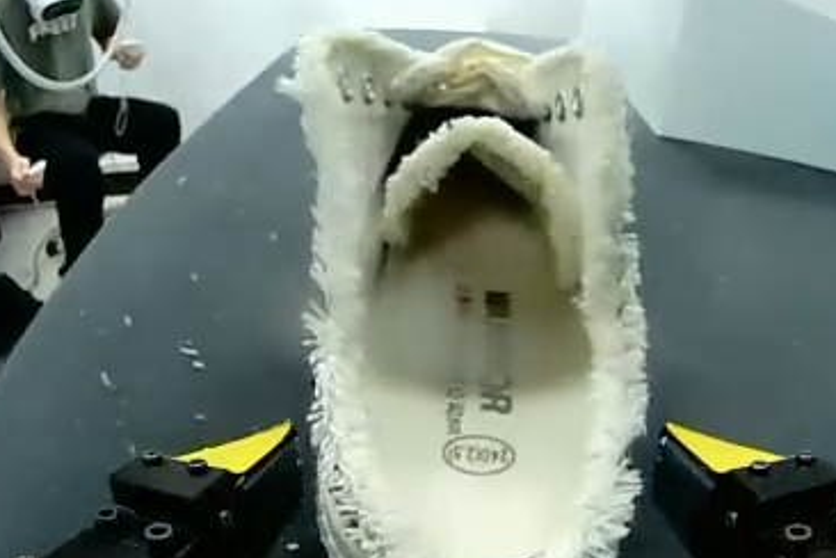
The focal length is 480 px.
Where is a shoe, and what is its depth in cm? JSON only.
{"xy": [473, 323], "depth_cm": 13.9}
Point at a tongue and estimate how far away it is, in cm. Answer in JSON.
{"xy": [489, 140], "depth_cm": 12.3}
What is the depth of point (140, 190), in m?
0.241
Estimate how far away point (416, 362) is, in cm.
12.7
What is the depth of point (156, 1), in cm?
124.1
